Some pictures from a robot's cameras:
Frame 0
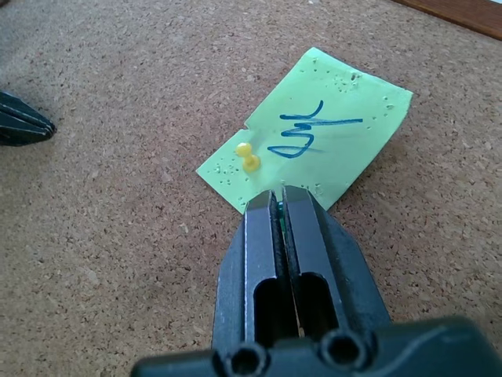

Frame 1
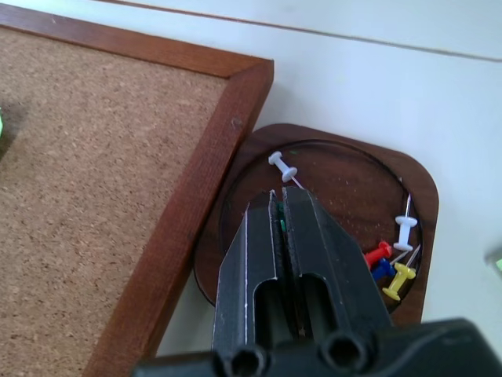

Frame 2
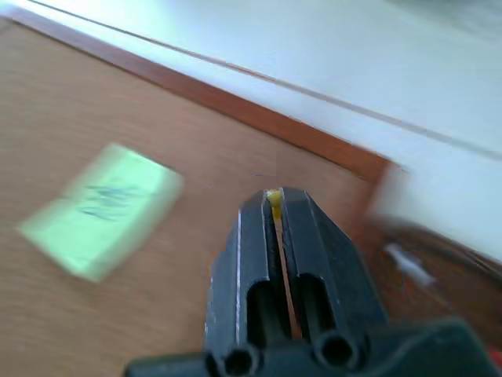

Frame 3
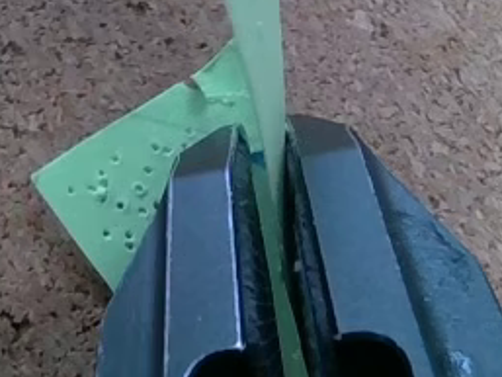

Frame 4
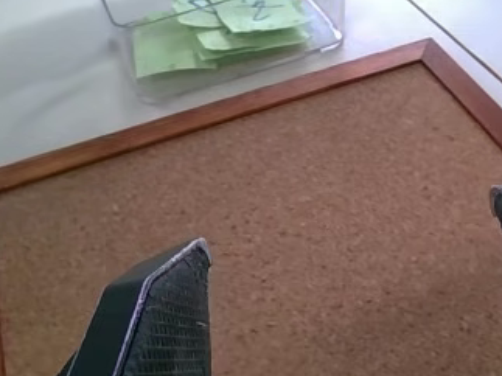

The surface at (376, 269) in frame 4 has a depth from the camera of 10.8 in.
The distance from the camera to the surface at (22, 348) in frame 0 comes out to 4.6 in.
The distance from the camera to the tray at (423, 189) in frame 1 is 5.1 in.
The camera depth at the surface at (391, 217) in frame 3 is 3.0 in.
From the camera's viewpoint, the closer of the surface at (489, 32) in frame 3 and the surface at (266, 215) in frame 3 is the surface at (266, 215) in frame 3.
